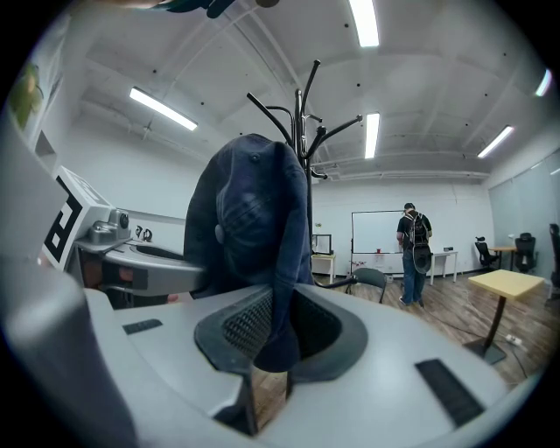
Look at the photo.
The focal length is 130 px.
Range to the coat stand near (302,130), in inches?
13.9

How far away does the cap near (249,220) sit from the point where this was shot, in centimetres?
10.8

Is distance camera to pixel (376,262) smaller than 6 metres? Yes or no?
yes

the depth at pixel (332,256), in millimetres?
2718

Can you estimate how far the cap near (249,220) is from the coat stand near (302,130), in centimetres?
38.0

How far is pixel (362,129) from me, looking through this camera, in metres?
2.419

